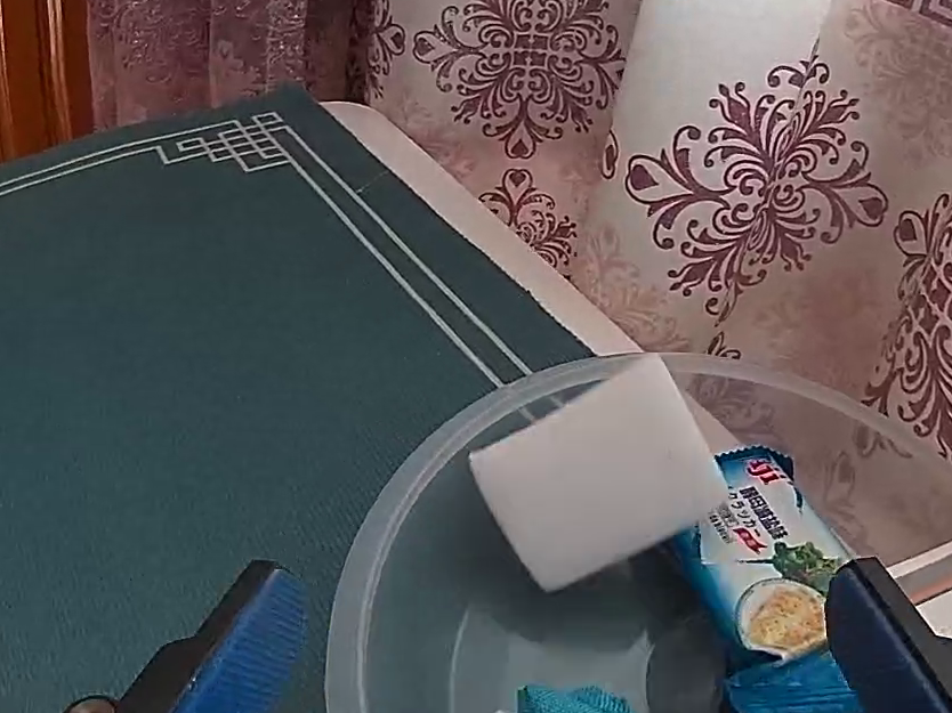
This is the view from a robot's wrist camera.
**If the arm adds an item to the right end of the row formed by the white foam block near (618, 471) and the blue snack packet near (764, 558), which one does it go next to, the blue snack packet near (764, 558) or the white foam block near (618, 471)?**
the blue snack packet

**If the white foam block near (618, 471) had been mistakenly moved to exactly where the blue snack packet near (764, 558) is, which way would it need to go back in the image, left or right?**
left

